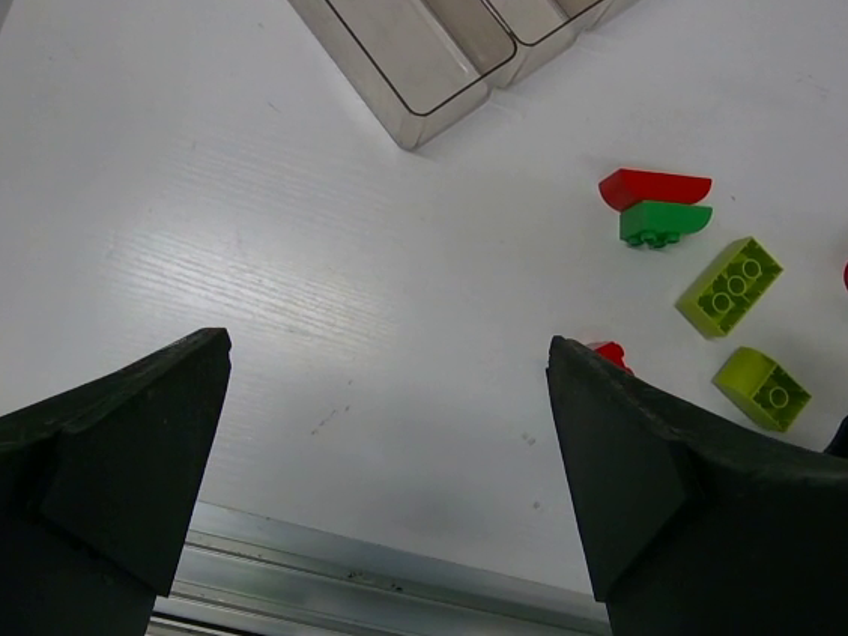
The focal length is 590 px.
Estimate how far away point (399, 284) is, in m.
0.374
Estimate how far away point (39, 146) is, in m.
0.358
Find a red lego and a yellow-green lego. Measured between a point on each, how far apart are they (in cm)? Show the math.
Red lego: pixel (627, 188), depth ≈ 37.1 cm
Yellow-green lego: pixel (745, 271), depth ≈ 39.1 cm
Offset across the image ≈ 10.1 cm
Depth offset = 39.1 - 37.1 = 2.0 cm
Straight-line distance = √(offset across the image² + depth offset²) = √(10.1² + 2.0²) = 10.3 cm
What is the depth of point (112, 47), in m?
0.371
